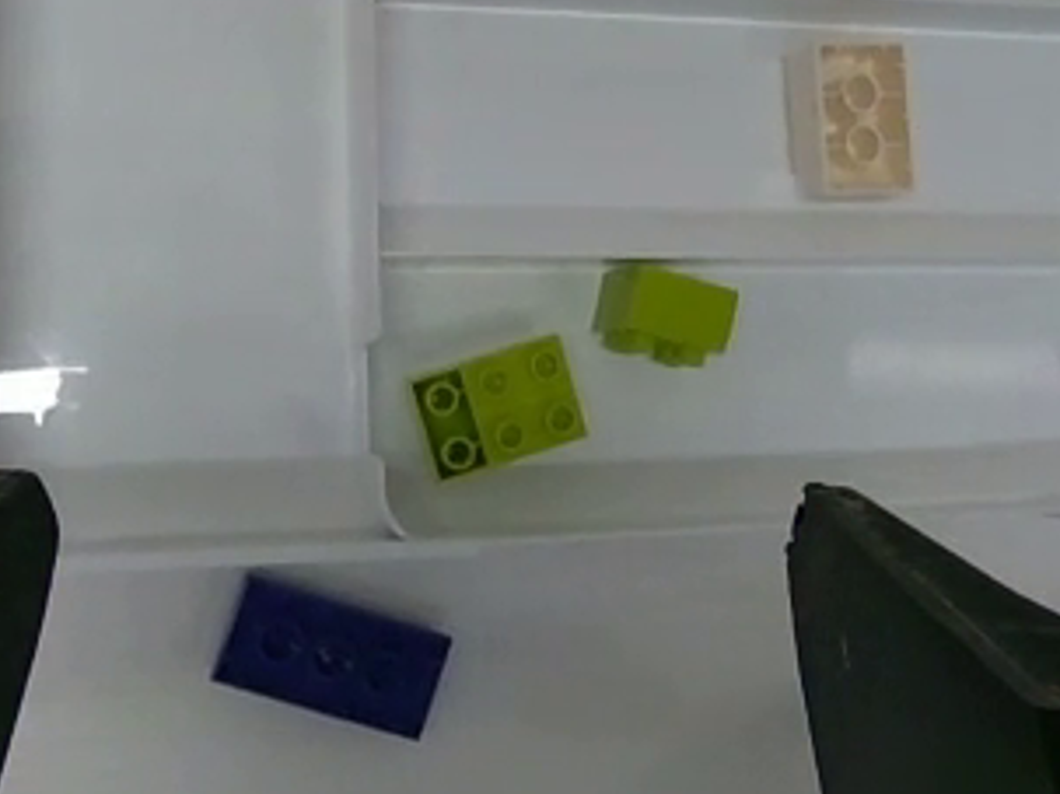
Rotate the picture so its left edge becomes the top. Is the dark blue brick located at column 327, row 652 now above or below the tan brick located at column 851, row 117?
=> above
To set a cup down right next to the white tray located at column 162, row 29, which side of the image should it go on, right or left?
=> left
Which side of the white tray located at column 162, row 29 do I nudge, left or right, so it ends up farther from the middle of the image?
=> right
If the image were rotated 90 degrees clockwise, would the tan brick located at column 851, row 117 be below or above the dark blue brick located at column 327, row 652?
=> below
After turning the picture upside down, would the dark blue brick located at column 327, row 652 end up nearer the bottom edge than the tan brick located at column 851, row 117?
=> no
